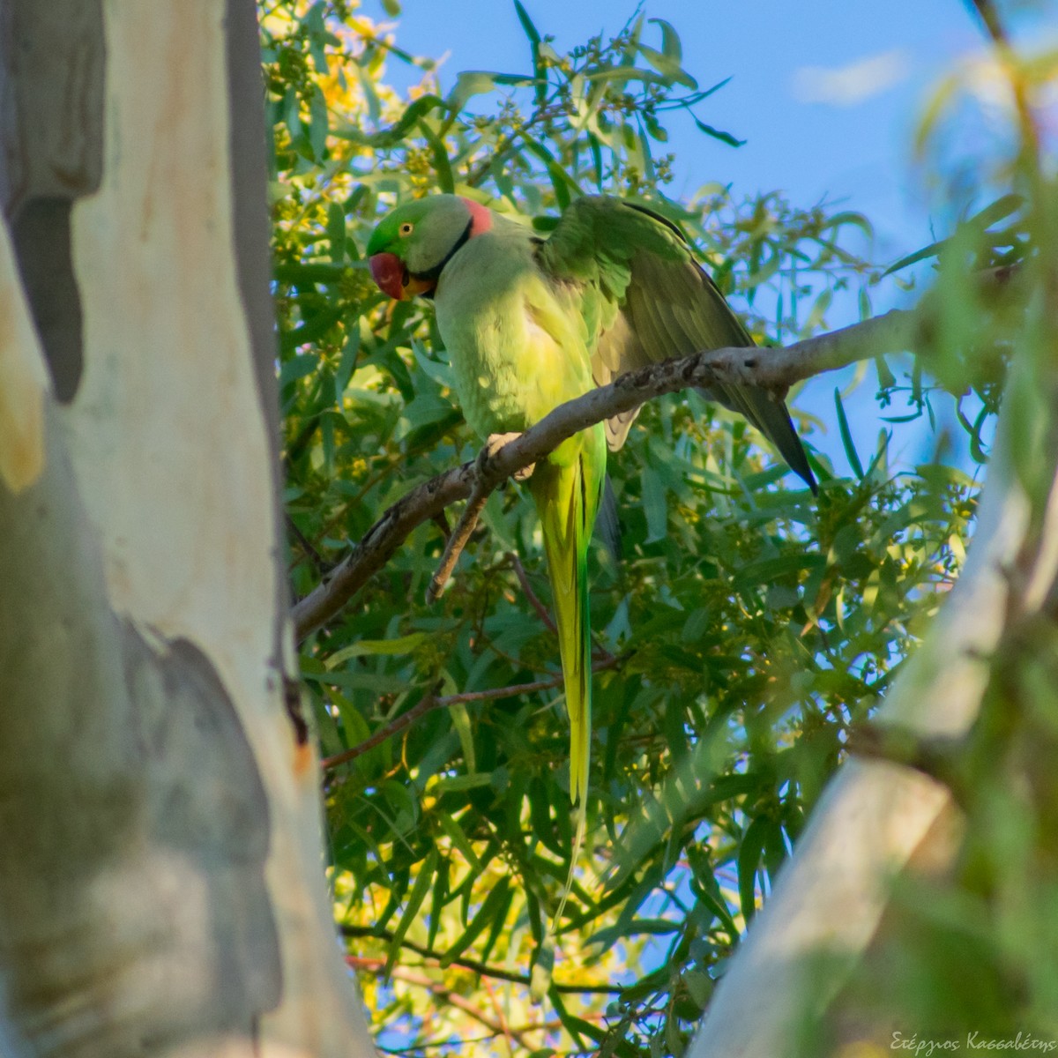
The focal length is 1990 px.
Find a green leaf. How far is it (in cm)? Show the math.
Location: (413, 905)
Edge pixels: (385, 972), (435, 850)
Span in pixels = √((435 − 385)² + (972 − 850)²) = 132 px
Actual span ≈ 8.3 cm
Depth = focal length × actual span / span in pixels = 1990 × 8.3 / 132 = 125.1 cm
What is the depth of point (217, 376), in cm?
84.9
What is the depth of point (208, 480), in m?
0.840
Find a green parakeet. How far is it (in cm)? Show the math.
Location: (557, 355)
Edge pixels: (528, 228), (583, 804)
Span in pixels = √((583 − 528)² + (804 − 228)²) = 579 px
Actual span ≈ 41.9 cm
Depth = focal length × actual span / span in pixels = 1990 × 41.9 / 579 = 144.0 cm
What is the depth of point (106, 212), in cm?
84.3
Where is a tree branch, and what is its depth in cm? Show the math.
Location: (589, 414)
Edge pixels: (293, 609), (911, 313)
Span in pixels = √((911 − 293)² + (609 − 313)²) = 685 px
Actual span ≈ 37.4 cm
Depth = focal length × actual span / span in pixels = 1990 × 37.4 / 685 = 108.7 cm
